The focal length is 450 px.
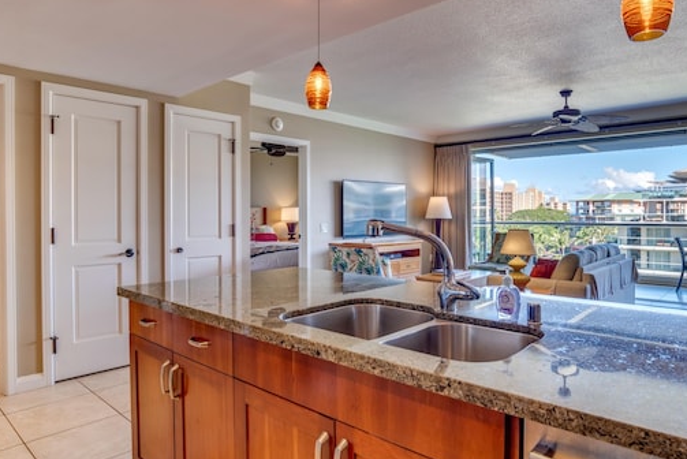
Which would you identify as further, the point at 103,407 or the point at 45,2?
the point at 103,407

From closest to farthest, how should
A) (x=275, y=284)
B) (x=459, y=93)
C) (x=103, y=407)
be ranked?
(x=275, y=284) → (x=103, y=407) → (x=459, y=93)

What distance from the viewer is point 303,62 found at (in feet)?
12.9

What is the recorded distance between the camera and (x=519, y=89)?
472cm

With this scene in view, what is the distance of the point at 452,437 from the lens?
916 millimetres

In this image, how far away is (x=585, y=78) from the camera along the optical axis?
430 cm

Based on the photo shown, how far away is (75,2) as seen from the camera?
6.97ft

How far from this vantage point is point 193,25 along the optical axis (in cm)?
237

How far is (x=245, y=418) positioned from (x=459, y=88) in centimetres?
417

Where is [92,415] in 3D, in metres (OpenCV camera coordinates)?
(-1.53, 1.13, 2.81)

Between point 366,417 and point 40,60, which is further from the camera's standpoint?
point 40,60

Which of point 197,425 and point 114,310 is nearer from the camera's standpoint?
point 197,425

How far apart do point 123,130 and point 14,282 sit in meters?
1.33

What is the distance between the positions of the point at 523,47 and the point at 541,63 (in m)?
0.49

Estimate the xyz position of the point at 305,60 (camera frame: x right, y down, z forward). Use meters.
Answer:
(-0.33, -1.47, 3.89)

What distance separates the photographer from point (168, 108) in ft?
12.3

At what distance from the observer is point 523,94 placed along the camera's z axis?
4943 mm

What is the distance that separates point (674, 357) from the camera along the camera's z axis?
3.26ft

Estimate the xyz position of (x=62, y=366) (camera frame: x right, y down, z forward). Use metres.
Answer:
(-2.04, 0.99, 3.35)

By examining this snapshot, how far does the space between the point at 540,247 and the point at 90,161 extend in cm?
632

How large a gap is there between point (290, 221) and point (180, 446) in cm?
722

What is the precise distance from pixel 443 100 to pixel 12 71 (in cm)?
405

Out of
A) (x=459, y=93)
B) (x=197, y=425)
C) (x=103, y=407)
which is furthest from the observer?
(x=459, y=93)
